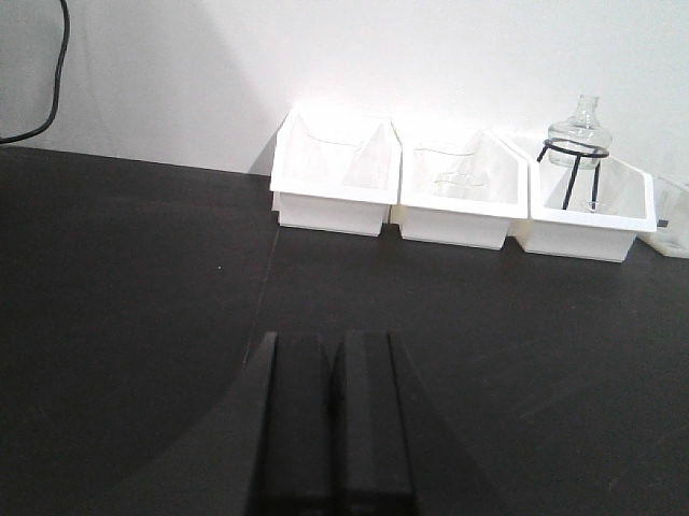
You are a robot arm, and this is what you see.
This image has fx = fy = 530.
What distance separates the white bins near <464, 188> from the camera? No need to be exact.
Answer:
74 cm
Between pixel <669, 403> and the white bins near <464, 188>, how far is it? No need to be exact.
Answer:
38 cm
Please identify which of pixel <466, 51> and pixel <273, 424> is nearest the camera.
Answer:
pixel <273, 424>
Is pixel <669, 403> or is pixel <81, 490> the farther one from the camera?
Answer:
pixel <669, 403>
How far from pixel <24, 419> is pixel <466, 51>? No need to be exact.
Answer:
71 cm
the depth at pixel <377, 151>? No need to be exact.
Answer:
73 cm
